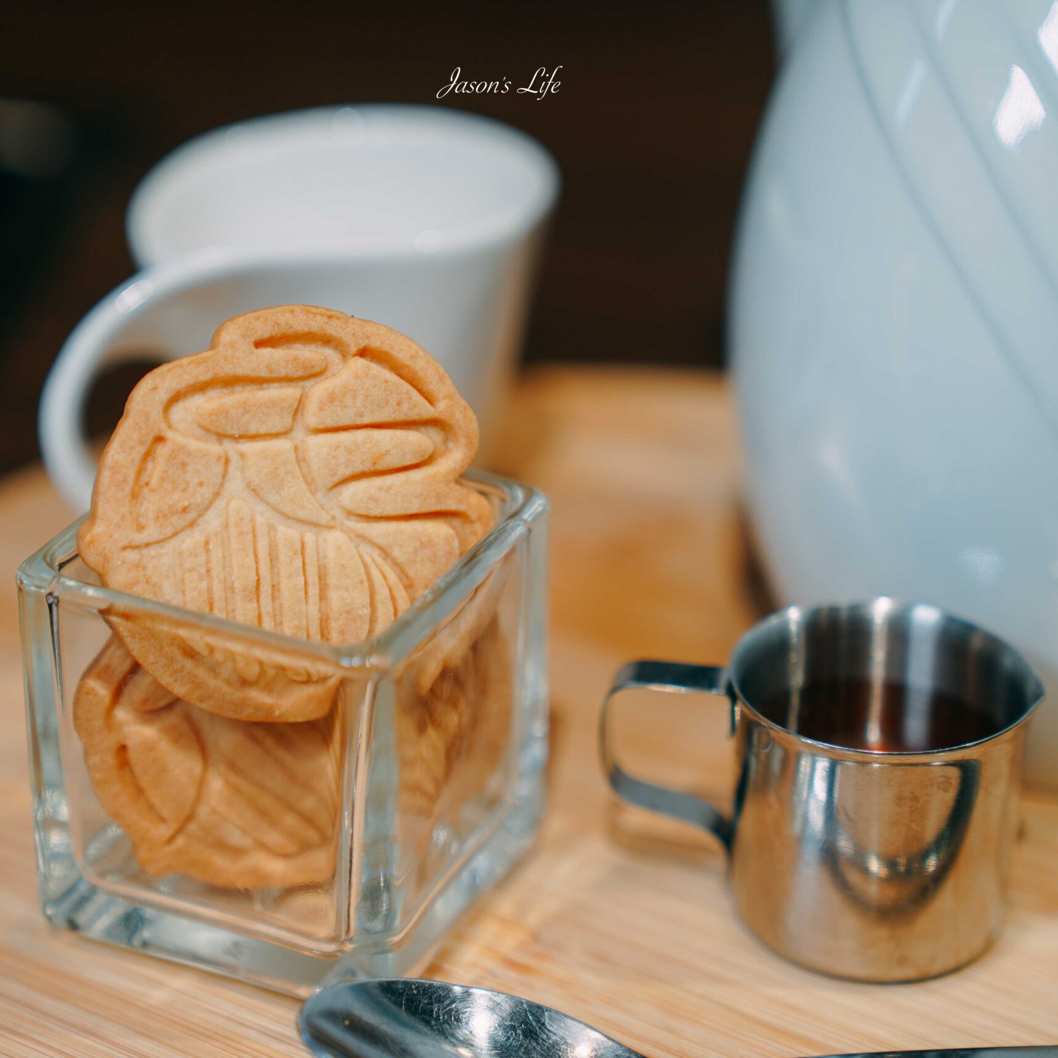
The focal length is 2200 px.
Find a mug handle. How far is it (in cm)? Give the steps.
Pixel: (123, 336)
Endpoints: (43, 460), (214, 248)
Span in pixels = sqrt((214 - 43)**2 + (460 - 248)**2) = 272 px
Physical span ~ 4.5 cm
Depth = focal length * physical span / span in pixels = 2200 * 4.5 / 272 = 36.4 cm
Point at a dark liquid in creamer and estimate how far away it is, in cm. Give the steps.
Pixel: (879, 716)
Endpoints: (758, 706), (1000, 725)
Span in pixels = sqrt((1000 - 758)**2 + (725 - 706)**2) = 243 px
Physical span ~ 3.6 cm
Depth = focal length * physical span / span in pixels = 2200 * 3.6 / 243 = 32.6 cm
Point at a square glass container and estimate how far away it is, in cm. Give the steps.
Pixel: (295, 789)
Endpoints: (33, 817), (543, 718)
Span in pixels = sqrt((543 - 33)**2 + (817 - 718)**2) = 520 px
Physical span ~ 7.1 cm
Depth = focal length * physical span / span in pixels = 2200 * 7.1 / 520 = 30.0 cm
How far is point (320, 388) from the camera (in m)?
0.30
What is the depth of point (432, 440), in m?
0.30
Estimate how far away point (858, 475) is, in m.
0.33
